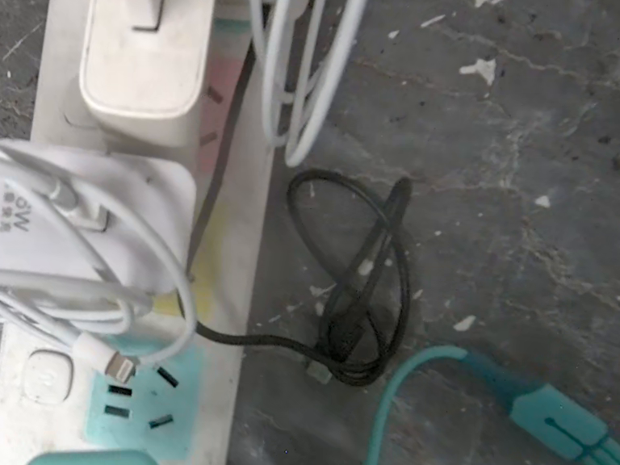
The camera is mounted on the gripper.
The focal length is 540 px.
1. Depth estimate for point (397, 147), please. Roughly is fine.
Around 0.22 m.
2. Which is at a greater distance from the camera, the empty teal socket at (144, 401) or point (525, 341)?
Point (525, 341).
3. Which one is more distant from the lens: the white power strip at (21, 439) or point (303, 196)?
Point (303, 196).
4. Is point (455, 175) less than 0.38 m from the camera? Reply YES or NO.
YES.
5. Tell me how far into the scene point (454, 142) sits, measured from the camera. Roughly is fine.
Around 0.22 m.
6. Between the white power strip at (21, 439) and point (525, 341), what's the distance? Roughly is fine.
Around 0.17 m.
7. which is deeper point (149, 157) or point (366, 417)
Point (366, 417).
